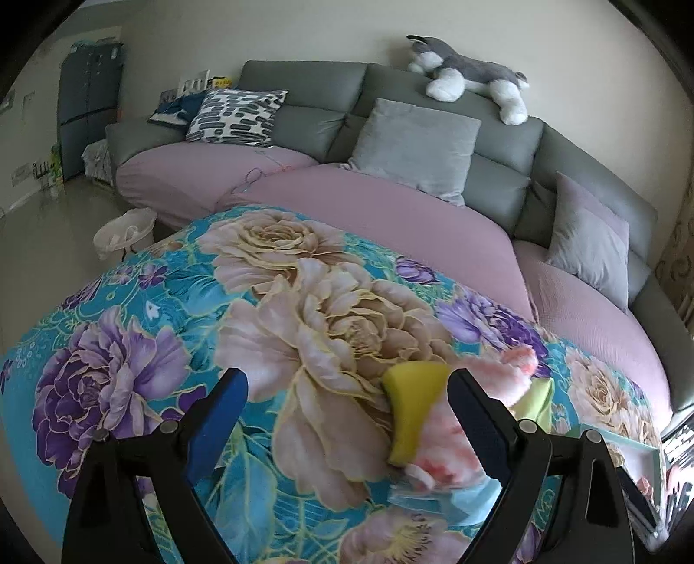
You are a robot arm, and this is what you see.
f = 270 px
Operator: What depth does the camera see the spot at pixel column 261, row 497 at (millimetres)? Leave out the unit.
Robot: 148
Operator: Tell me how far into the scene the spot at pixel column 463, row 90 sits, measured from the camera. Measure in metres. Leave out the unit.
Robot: 0.74
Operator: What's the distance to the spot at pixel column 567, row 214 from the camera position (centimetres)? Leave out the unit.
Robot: 62
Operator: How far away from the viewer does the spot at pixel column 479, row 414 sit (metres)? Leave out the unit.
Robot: 0.08
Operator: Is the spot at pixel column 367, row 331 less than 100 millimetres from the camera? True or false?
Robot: False.
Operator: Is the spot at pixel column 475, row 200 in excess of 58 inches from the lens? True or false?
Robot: False.
